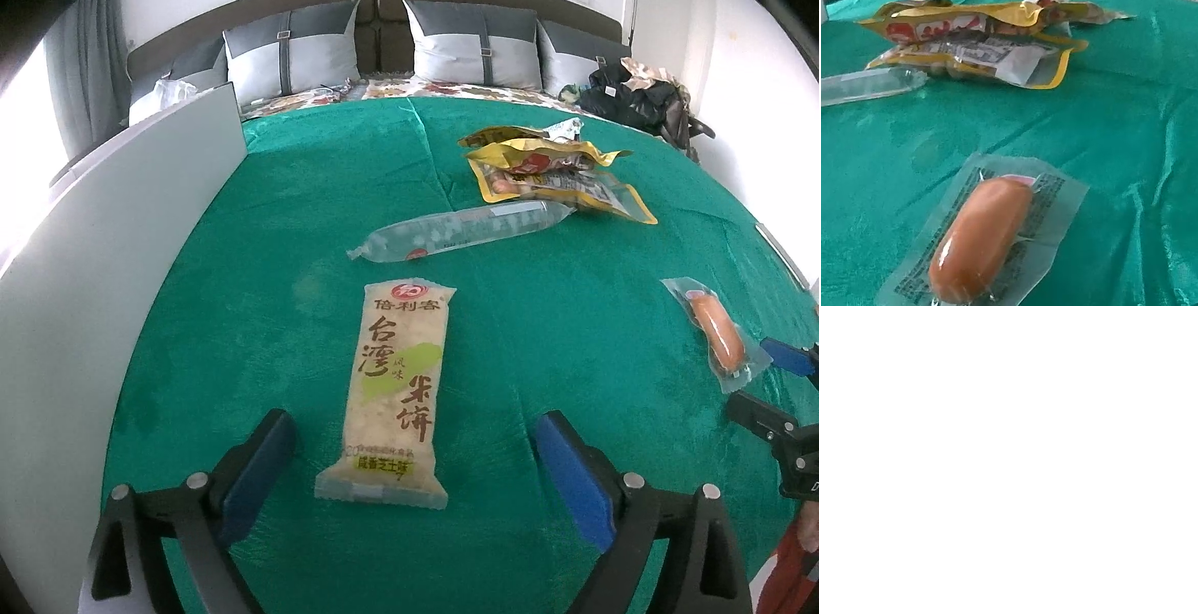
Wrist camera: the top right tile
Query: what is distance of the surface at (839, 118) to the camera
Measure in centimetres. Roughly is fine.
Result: ~22 centimeters
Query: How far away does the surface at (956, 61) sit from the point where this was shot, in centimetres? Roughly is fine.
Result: ~23 centimeters
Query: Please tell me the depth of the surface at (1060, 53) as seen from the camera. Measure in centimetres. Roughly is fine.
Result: ~23 centimeters
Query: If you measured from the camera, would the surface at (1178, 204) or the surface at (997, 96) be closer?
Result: The surface at (1178, 204)
